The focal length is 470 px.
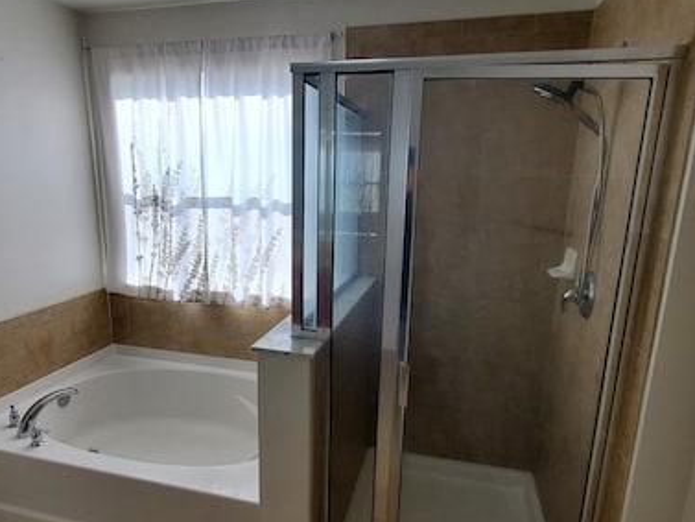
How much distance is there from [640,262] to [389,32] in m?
1.52

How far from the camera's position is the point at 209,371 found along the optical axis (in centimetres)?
264

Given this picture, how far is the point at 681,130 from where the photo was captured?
118 centimetres

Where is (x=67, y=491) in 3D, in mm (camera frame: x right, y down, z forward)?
(-1135, 932, 1769)

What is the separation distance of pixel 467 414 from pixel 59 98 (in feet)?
8.64

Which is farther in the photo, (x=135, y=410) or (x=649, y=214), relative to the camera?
(x=135, y=410)

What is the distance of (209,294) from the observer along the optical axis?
2.56 meters

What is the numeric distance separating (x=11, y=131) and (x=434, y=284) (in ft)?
6.79

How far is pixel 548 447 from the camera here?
2084mm

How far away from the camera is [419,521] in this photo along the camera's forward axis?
2062mm

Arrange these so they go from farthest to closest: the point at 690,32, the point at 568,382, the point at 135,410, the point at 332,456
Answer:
the point at 135,410, the point at 568,382, the point at 332,456, the point at 690,32

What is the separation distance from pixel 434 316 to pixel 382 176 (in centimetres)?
99

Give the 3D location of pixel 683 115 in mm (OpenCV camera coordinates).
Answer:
(778, -337, 1175)

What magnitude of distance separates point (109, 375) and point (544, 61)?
257 centimetres

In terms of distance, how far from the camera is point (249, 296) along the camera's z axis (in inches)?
98.3

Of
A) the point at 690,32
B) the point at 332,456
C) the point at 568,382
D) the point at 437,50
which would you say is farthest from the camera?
the point at 437,50

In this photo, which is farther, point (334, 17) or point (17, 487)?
point (334, 17)

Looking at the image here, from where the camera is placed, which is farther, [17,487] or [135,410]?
[135,410]

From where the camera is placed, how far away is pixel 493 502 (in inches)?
87.3

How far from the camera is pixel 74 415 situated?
2.37 metres

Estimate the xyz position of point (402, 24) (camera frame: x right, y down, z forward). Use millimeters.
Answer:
(241, -1071, 2208)

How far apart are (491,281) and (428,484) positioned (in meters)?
1.04

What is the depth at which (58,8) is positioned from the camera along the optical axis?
7.64 feet
